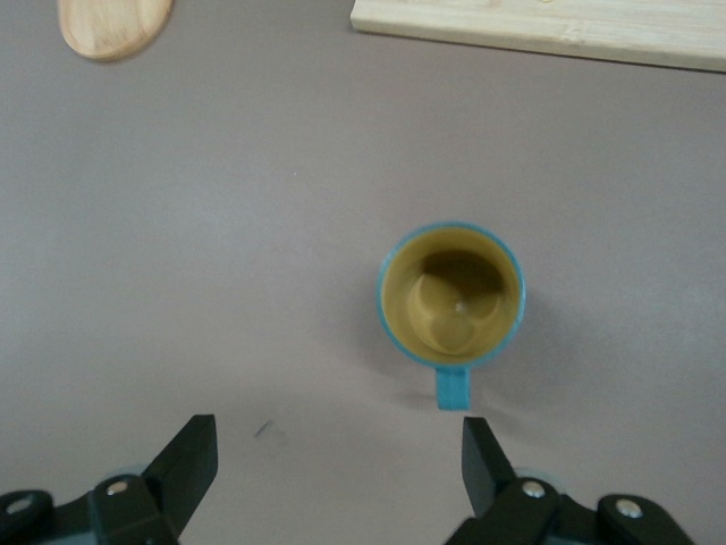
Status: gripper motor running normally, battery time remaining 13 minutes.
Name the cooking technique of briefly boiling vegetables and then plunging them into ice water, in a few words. Blanching and shocking
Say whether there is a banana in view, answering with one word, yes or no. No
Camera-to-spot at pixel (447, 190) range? It's roughly 35.6 cm from the lens.
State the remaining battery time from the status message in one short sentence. The remaining battery time is 13 minutes.
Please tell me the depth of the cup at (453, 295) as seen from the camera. 32.8 cm from the camera.
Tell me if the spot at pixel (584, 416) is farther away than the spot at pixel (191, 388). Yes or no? no
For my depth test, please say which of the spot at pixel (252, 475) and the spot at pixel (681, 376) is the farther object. The spot at pixel (252, 475) sits farther back.
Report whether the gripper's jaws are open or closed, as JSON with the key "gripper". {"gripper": "open"}
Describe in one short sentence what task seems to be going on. The gripper seems to be about to pick up a mug.
